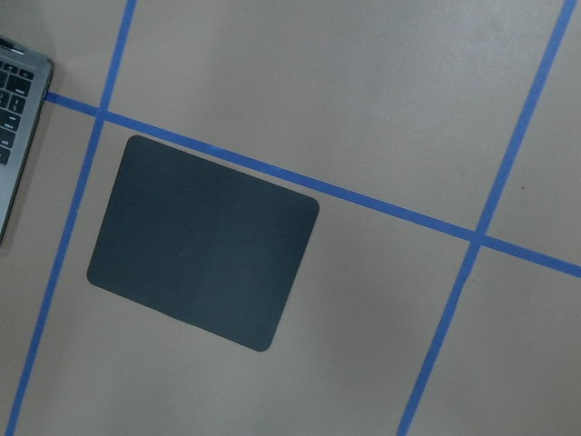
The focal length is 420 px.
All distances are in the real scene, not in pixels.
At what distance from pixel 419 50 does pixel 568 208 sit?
198 mm

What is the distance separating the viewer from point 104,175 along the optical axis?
1.428 ft

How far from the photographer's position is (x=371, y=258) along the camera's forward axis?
40.5 centimetres

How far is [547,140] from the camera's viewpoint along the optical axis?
0.379 m

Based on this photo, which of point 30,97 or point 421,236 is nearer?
point 421,236

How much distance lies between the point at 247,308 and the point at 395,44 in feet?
0.957

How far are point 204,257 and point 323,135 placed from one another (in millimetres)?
170

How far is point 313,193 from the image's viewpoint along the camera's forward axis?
409 millimetres

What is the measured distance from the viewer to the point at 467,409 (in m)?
0.402

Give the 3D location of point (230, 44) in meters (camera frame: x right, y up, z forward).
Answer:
(-0.059, 0.168, 0.411)

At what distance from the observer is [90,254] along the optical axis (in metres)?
0.443

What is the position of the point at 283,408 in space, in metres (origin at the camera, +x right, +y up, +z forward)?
(-0.007, -0.195, 0.425)

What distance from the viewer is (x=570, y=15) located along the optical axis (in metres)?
0.370

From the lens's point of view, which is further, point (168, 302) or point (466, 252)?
point (168, 302)

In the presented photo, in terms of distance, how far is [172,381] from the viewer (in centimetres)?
43.9

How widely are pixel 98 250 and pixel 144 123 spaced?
0.466 ft

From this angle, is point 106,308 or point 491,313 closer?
point 491,313

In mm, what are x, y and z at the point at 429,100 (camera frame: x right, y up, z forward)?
(129, 108, 390)

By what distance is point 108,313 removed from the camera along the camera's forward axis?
44.4 cm

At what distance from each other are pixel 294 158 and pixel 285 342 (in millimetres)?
184

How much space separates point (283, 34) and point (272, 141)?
0.103 metres
